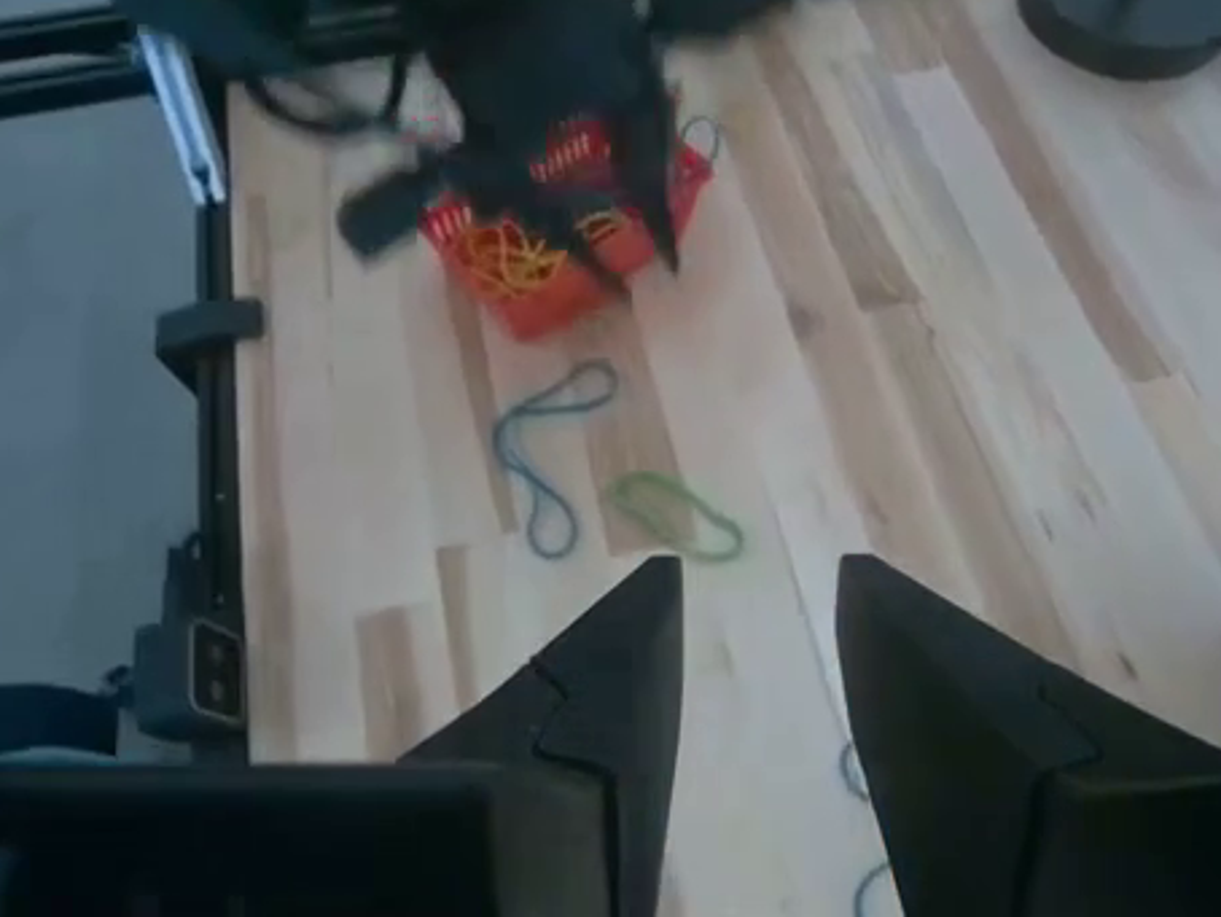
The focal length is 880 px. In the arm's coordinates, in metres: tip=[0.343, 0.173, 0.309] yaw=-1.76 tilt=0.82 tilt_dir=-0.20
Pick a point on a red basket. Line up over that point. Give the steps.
Red basket: at (541, 307)
Going straight down, the gripper lands at: (696, 794)
Error right in the picture ≈ -0.086 m
Error up in the picture ≈ 0.252 m
Picture right, in the arm's axes = (cos(yaw), sin(yaw)) = (cos(-1.76), sin(-1.76)) = (-0.188, -0.982)
Picture up, in the arm's axes = (-sin(yaw), cos(yaw)) = (0.982, -0.188)
Move = error right · picture right + error up · picture up = -0.086 · (-0.188, -0.982) + 0.252 · (0.982, -0.188) = (0.264, 0.037) m
New position = tip + move = (0.343, 0.173) + (0.264, 0.037) = (0.607, 0.210) m
Length of the move = √(0.264² + 0.037²) = 0.267 m
Lined up already (within 0.02 m)? 0.267 ≥ 0.02, so no
